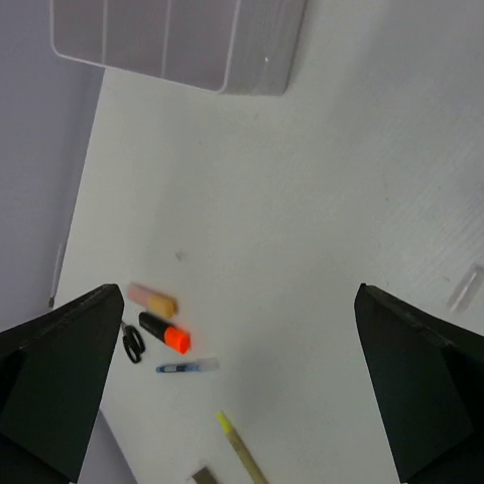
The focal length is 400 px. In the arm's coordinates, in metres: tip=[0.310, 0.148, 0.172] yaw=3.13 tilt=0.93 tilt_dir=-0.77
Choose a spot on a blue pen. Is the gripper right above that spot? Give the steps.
Blue pen: at (207, 363)
Going straight down, the gripper lands at: (420, 219)
Error right in the image ~ -0.231 m
Error up in the image ~ -0.214 m
Image right, in the arm's axes = (cos(yaw), sin(yaw)) = (cos(3.13), sin(3.13)) = (-1.000, 0.012)
Image up, in the arm's axes = (-sin(yaw), cos(yaw)) = (-0.012, -1.000)
Move = error right * image right + error up * image up = -0.231 * (-1.000, 0.012) + (-0.214) * (-0.012, -1.000) = (0.234, 0.211) m
New position = tip + move = (0.310, 0.148) + (0.234, 0.211) = (0.544, 0.359) m
Distance to move = sqrt(0.234**2 + 0.211**2) = 0.315 m
Lined up (within 0.02 m)? 0.315 >= 0.02, so no
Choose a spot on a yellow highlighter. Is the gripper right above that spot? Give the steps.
Yellow highlighter: at (238, 446)
Going straight down, the gripper lands at: (420, 219)
Error right in the image ~ -0.174 m
Error up in the image ~ -0.296 m
Image right, in the arm's axes = (cos(yaw), sin(yaw)) = (cos(3.13), sin(3.13)) = (-1.000, 0.012)
Image up, in the arm's axes = (-sin(yaw), cos(yaw)) = (-0.012, -1.000)
Move = error right * image right + error up * image up = -0.174 * (-1.000, 0.012) + (-0.296) * (-0.012, -1.000) = (0.178, 0.294) m
New position = tip + move = (0.310, 0.148) + (0.178, 0.294) = (0.488, 0.442) m
Distance to move = sqrt(0.178**2 + 0.294**2) = 0.344 m
Lined up (within 0.02 m)? 0.344 >= 0.02, so no
